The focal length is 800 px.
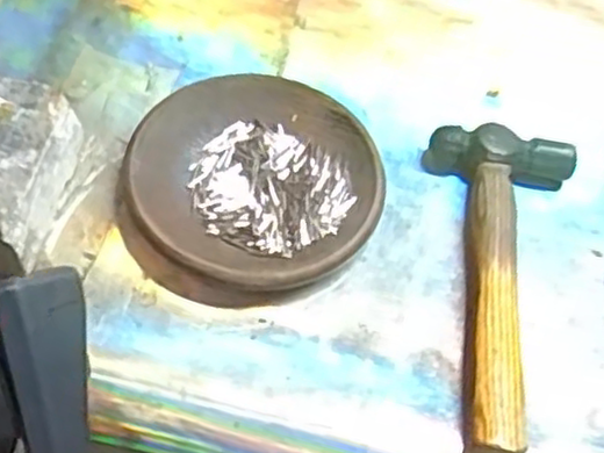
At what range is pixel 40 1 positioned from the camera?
1.437 ft

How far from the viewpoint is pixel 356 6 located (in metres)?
0.451

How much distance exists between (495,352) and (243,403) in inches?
3.96

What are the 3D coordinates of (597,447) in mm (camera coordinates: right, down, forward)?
(115, 86, 327)

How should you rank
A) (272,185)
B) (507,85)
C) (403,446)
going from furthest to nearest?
(507,85) → (272,185) → (403,446)

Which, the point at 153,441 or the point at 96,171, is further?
the point at 96,171

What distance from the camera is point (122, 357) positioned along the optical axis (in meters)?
0.326

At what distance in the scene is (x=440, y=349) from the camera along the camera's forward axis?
0.332 metres

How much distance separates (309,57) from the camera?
0.427 metres

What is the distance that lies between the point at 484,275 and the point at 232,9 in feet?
0.676

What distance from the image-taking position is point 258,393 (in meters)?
0.323

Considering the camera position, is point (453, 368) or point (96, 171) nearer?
point (453, 368)

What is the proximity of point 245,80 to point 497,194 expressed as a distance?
0.132 m

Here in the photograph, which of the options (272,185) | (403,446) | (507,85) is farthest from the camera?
(507,85)

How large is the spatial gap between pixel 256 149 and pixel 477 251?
0.112m

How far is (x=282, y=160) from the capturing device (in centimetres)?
37.9

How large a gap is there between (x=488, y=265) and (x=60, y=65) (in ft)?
0.778

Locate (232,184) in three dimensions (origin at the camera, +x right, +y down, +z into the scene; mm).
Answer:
(-32, -20, 369)

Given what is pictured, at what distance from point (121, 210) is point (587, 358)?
8.19 inches

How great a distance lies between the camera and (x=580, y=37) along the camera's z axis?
1.456 ft

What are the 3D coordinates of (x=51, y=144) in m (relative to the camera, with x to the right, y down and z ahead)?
(-0.107, -0.035, 0.335)

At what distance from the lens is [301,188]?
1.210 ft

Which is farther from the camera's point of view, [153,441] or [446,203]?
[446,203]
